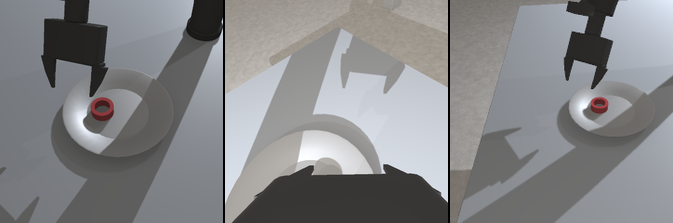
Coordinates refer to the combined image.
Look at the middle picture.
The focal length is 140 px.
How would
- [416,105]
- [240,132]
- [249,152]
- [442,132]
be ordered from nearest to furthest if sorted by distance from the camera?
[442,132]
[416,105]
[249,152]
[240,132]

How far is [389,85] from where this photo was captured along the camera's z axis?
0.303 m

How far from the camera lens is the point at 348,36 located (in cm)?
41.6

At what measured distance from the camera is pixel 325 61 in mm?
379

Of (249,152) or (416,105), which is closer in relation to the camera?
(416,105)

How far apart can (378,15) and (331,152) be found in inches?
96.06

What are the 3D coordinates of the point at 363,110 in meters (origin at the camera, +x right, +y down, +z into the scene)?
(0.055, -0.001, 0.284)

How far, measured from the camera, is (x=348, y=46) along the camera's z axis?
15.52 inches

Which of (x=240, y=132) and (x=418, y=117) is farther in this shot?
(x=240, y=132)

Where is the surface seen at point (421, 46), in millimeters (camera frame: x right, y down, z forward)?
(993, -762, 1584)

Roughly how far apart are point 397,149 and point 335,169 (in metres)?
0.108

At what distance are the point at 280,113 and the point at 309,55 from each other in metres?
0.188

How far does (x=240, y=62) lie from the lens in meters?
2.033

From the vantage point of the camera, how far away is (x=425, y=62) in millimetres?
1454

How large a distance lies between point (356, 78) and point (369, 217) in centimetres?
29.9

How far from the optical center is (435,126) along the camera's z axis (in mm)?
238

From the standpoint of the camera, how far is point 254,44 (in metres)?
2.200

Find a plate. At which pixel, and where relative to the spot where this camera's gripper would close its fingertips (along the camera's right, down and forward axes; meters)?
(291, 160), offset (-0.091, 0.022, 0.093)
